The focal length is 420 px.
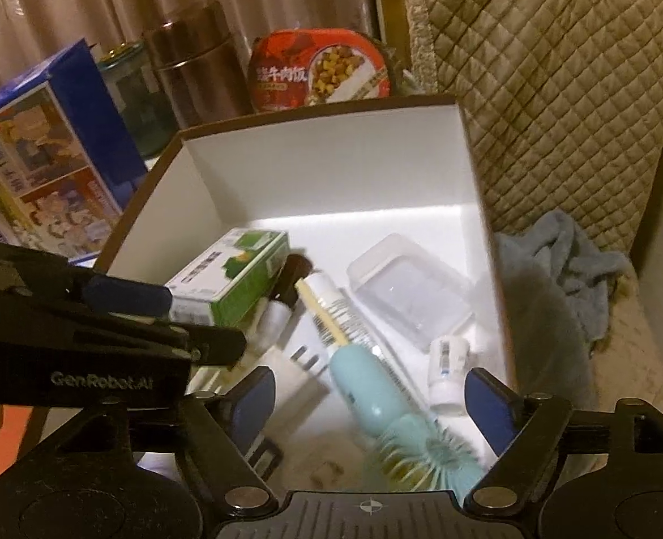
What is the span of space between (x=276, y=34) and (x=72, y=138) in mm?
275

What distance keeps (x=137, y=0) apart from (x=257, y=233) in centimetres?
130.5

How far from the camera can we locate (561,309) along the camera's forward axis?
486 millimetres

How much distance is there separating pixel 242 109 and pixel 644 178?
62.4 cm

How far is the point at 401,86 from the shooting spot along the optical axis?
1.458 ft

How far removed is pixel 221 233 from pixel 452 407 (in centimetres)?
28.7

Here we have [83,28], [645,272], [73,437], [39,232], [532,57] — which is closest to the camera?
[73,437]

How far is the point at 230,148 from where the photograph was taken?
1.175 feet

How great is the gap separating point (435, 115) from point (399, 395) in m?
0.212

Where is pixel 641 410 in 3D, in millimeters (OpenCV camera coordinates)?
(66, 31, 70)

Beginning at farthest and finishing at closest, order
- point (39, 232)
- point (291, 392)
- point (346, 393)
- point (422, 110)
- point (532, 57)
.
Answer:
point (532, 57)
point (39, 232)
point (422, 110)
point (291, 392)
point (346, 393)

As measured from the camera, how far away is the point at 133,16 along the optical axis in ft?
3.748

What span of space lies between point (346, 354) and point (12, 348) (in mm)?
204

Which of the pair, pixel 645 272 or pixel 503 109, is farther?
pixel 645 272

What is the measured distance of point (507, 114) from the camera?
20.26 inches

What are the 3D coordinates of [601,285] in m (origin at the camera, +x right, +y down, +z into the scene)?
(0.408, 0.024, 0.553)

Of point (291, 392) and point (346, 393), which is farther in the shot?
point (291, 392)

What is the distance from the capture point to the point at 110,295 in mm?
196

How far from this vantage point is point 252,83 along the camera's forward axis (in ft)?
1.716

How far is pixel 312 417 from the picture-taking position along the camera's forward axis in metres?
0.276

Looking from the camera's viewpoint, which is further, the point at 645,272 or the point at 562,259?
the point at 645,272

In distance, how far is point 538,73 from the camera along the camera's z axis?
0.475 m

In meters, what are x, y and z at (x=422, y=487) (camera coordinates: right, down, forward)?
(0.042, 0.105, 0.182)
